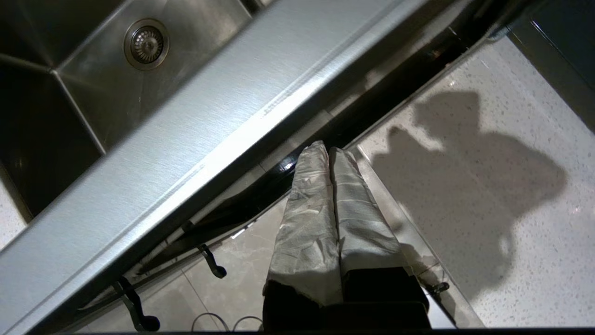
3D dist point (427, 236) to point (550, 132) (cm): 16.6
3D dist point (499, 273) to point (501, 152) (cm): 13.4
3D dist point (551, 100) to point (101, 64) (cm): 80.4
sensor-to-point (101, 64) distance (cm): 67.0
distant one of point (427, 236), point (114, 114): point (114, 114)
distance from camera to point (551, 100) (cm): 31.0
